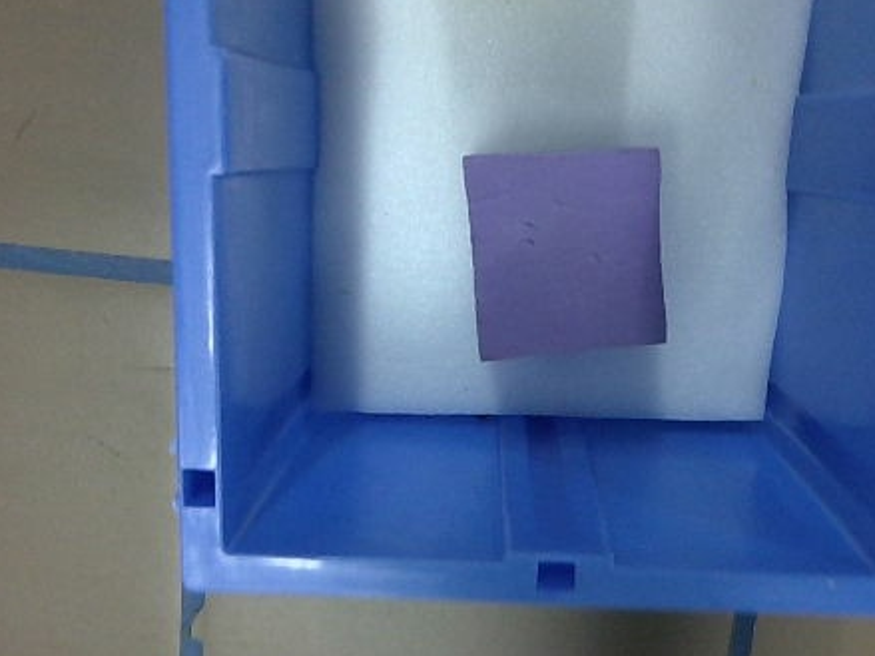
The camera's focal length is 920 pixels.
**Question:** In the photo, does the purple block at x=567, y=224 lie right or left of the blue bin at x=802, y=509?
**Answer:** Left

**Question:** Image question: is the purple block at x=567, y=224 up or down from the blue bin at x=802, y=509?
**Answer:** Up

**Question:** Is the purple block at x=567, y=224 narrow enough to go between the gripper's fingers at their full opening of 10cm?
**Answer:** Yes

